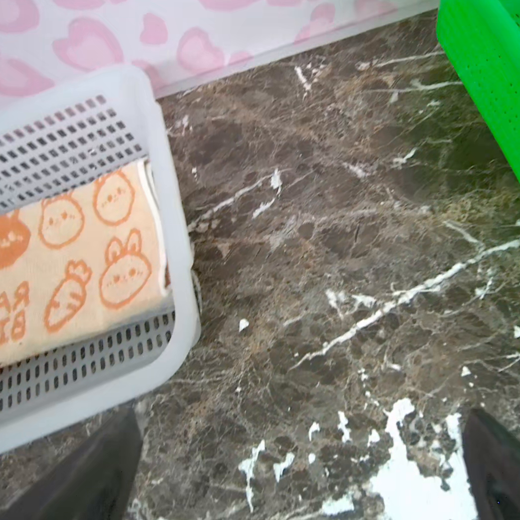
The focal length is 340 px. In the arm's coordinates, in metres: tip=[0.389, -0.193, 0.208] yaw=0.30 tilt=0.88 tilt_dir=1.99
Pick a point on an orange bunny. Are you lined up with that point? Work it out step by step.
Orange bunny: at (126, 275)
Going straight down, the gripper lands at: (331, 405)
Gap right in the picture ≈ -0.164 m
Gap up in the picture ≈ 0.096 m
Picture right, in the arm's axes = (cos(yaw), sin(yaw)) = (cos(0.30), sin(0.30)) = (0.955, 0.296)
Picture up, in the arm's axes = (-sin(yaw), cos(yaw)) = (-0.296, 0.955)
Move = gap right × picture right + gap up × picture up = -0.164 × (0.955, 0.296) + 0.096 × (-0.296, 0.955) = (-0.185, 0.043) m
New position = tip + move = (0.389, -0.193) + (-0.185, 0.043) = (0.204, -0.150) m
Length of the move = √((-0.185)² + 0.043²) = 0.190 m
Lined up (within 0.02 m)? 0.190 ≥ 0.02, so no
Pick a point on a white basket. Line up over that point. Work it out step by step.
White basket: at (69, 134)
Going straight down, the gripper lands at: (331, 405)
Gap right in the picture ≈ -0.239 m
Gap up in the picture ≈ 0.229 m
Picture right, in the arm's axes = (cos(yaw), sin(yaw)) = (cos(0.30), sin(0.30)) = (0.955, 0.296)
Picture up, in the arm's axes = (-sin(yaw), cos(yaw)) = (-0.296, 0.955)
Move = gap right × picture right + gap up × picture up = -0.239 × (0.955, 0.296) + 0.229 × (-0.296, 0.955) = (-0.296, 0.148) m
New position = tip + move = (0.389, -0.193) + (-0.296, 0.148) = (0.093, -0.045) m
Length of the move = √((-0.296)² + 0.148²) = 0.331 m
Already lined up (within 0.02 m)? 0.331 ≥ 0.02, so no
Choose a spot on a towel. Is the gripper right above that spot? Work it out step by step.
Towel: at (9, 288)
Going straight down, the gripper lands at: (331, 405)
Gap right in the picture ≈ -0.283 m
Gap up in the picture ≈ 0.094 m
Picture right, in the arm's axes = (cos(yaw), sin(yaw)) = (cos(0.30), sin(0.30)) = (0.955, 0.296)
Picture up, in the arm's axes = (-sin(yaw), cos(yaw)) = (-0.296, 0.955)
Move = gap right × picture right + gap up × picture up = -0.283 × (0.955, 0.296) + 0.094 × (-0.296, 0.955) = (-0.298, 0.006) m
New position = tip + move = (0.389, -0.193) + (-0.298, 0.006) = (0.091, -0.187) m
Length of the move = √((-0.298)² + 0.006²) = 0.298 m
Lined up (within 0.02 m)? 0.298 ≥ 0.02, so no
